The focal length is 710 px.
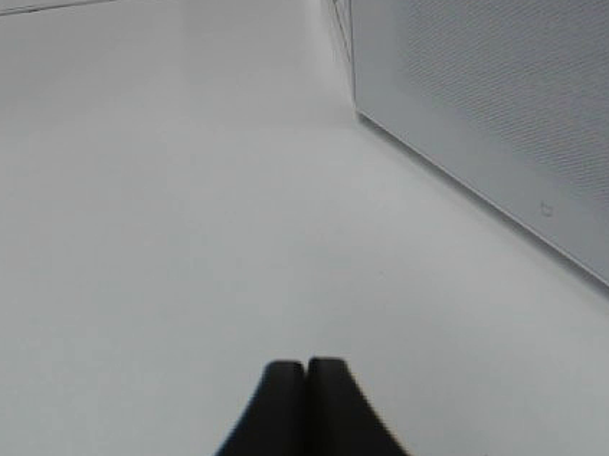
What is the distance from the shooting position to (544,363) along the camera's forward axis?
15.78 inches

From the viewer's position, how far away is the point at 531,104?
0.371 m

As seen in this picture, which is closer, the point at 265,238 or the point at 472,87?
the point at 472,87

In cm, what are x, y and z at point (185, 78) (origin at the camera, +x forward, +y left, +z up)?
(60.8, 10.2, 12.8)

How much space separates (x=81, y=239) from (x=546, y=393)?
31.6 centimetres

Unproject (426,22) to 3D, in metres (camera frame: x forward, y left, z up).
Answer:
(0.419, -0.072, 0.121)

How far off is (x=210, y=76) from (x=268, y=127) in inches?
3.45

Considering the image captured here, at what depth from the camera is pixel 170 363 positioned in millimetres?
423

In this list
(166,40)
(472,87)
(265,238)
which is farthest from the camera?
(166,40)

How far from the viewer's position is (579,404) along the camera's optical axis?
1.257 ft

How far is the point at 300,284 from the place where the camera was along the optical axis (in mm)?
452

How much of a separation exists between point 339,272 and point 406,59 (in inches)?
5.63

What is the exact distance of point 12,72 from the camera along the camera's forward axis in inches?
24.99

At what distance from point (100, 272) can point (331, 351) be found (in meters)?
0.168

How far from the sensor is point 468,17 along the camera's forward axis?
38.2 cm

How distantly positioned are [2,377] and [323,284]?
20.1cm

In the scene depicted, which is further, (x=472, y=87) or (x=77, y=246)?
(x=77, y=246)

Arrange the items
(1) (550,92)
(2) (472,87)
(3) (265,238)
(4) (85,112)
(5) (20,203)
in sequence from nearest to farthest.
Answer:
(1) (550,92)
(2) (472,87)
(3) (265,238)
(5) (20,203)
(4) (85,112)

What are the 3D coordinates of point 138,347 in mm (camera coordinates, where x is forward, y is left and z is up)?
(431, 100, -72)

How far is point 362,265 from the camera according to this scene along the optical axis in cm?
45.7

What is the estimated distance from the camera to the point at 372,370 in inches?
16.02

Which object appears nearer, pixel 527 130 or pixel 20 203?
pixel 527 130

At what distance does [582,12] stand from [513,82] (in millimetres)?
64
